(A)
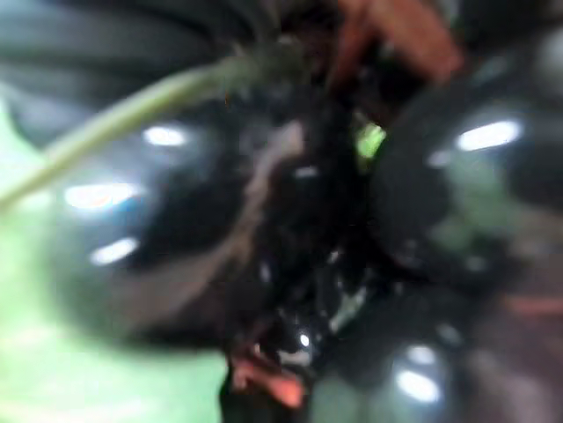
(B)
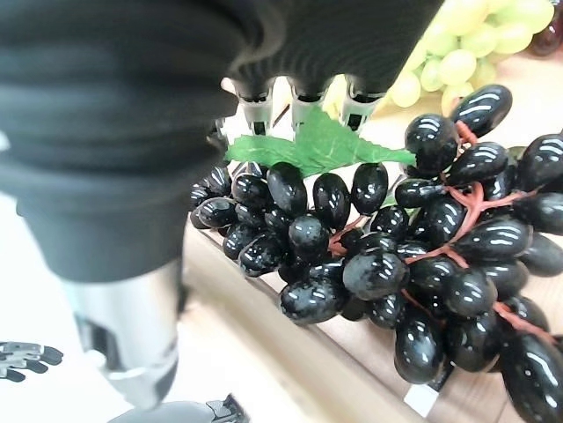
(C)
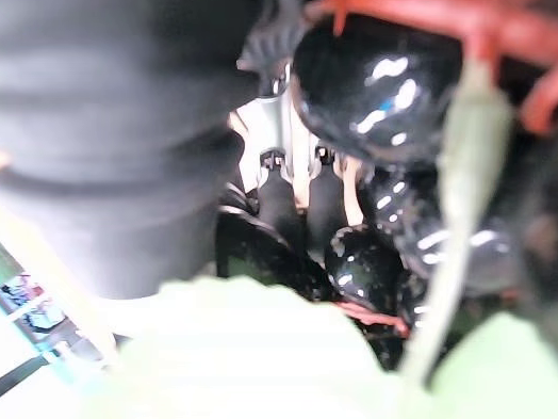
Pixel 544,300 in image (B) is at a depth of 13.3 centimetres.
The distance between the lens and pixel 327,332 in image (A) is 7.7 centimetres.
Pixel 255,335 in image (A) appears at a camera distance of 7.1 centimetres.
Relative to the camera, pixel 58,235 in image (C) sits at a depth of 7.7 centimetres.
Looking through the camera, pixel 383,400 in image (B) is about 9.8 centimetres away.
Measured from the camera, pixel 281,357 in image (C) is 8.4 centimetres away.
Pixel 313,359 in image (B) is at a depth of 10.4 centimetres.
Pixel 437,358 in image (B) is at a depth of 10.1 centimetres.
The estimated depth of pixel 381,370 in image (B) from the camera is 15.0 centimetres.
